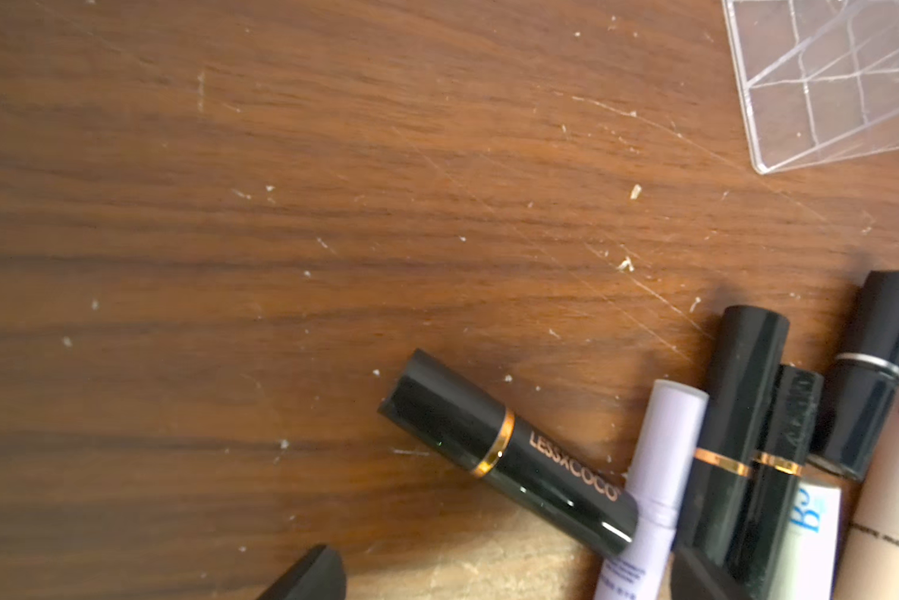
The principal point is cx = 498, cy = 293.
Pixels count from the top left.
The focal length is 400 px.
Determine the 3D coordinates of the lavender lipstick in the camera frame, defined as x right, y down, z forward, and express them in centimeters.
(4.2, 5.9, 12.3)
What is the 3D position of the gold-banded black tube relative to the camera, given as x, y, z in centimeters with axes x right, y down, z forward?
(0.2, 3.3, 10.9)
